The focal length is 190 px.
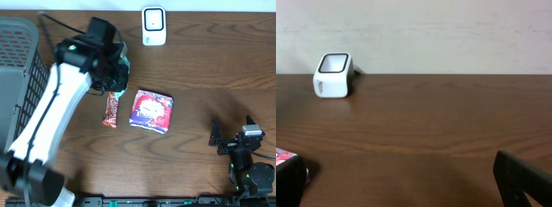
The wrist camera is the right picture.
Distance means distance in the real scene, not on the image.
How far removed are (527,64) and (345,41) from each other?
55.3 cm

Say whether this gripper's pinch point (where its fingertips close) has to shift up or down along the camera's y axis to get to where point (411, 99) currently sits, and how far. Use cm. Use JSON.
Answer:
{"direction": "up", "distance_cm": 4.4}

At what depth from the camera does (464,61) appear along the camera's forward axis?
0.584 m

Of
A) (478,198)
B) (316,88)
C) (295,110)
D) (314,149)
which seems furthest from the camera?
(316,88)

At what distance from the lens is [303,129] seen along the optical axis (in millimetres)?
362

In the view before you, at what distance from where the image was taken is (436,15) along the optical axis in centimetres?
51.7

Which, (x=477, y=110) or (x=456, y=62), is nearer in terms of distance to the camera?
(x=477, y=110)

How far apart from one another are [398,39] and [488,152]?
39.2 centimetres

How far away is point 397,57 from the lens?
0.578 meters

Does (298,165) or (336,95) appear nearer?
(298,165)

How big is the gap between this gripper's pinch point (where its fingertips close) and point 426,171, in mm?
205

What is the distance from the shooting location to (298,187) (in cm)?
8.2

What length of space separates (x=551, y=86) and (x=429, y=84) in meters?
0.325

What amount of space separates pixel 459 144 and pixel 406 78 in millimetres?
299

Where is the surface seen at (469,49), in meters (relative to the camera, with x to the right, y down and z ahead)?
(0.162, -0.159, 0.566)

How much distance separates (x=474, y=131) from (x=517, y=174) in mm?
294

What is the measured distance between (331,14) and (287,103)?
279mm

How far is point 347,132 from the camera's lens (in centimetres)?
35.7

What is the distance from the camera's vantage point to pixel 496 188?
0.265 metres

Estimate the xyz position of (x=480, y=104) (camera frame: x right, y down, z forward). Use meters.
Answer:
(0.153, 0.003, 0.449)

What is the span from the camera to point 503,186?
0.305 ft

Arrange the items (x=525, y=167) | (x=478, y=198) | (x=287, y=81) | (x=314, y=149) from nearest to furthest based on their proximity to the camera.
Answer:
(x=525, y=167), (x=478, y=198), (x=314, y=149), (x=287, y=81)

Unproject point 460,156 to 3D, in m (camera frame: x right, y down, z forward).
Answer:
(0.075, 0.086, 0.314)

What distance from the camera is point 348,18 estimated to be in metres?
0.519

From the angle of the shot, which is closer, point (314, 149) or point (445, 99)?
point (314, 149)

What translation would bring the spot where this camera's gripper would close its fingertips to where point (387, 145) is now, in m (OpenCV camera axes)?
(-0.038, 0.041, 0.236)

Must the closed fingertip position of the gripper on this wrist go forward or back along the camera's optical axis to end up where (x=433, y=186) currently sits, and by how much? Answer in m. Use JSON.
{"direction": "forward", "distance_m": 0.171}
